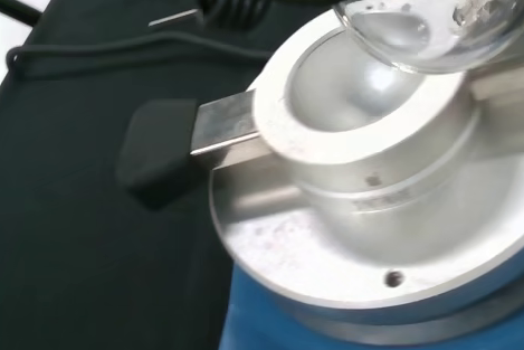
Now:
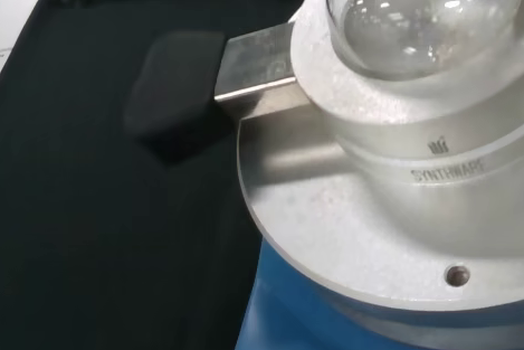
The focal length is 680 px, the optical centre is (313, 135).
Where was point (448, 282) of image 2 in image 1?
[387, 284]
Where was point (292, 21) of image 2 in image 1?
[251, 89]
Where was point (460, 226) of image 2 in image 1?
[395, 241]
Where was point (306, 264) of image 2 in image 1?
[274, 282]
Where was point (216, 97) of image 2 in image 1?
[192, 152]
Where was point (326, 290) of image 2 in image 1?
[291, 301]
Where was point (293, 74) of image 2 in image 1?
[256, 130]
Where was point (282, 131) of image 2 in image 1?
[248, 178]
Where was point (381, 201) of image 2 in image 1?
[332, 228]
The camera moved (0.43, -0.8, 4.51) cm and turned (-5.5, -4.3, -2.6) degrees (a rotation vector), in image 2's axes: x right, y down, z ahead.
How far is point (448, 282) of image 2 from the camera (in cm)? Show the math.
Match in image 1: (387, 284)
Lens distortion: small
With the camera's turn undone = (387, 284) rotated by (5.5, 4.3, 2.6) degrees = (432, 222)
Parallax in y = 222 - 282 = -60 px
Pixels from centre = 222 - 135 = 87 px
Depth = (focal length * move down - pixels from centre * move ahead) / parallax = (680 * (-0.8) - 87 * 4.51) / (-60) = (-544 - 392.37) / (-60) = -936.37 / (-60) = 15.6 cm
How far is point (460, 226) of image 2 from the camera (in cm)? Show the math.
Match in image 1: (395, 241)
Lens distortion: small
With the camera's turn undone = (395, 241) rotated by (5.5, 4.3, 2.6) degrees = (443, 181)
Parallax in y = 181 - 226 = -45 px
Pixels from centre = 181 - 135 = 46 px
Depth = (focal length * move down - pixels from centre * move ahead) / parallax = (680 * (-0.8) - 46 * 4.51) / (-45) = (-544 - 207.46) / (-45) = -751.46 / (-45) = 16.7 cm
